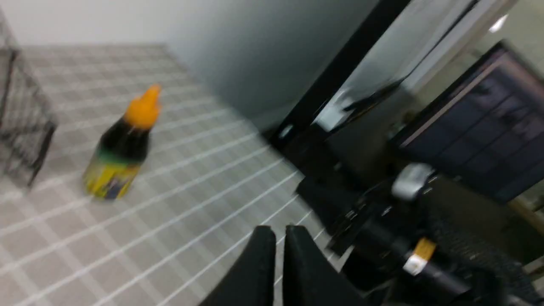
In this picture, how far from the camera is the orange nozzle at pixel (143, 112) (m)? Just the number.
0.428
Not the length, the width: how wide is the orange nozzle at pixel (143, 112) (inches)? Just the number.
1.1
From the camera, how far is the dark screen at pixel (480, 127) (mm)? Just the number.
1092
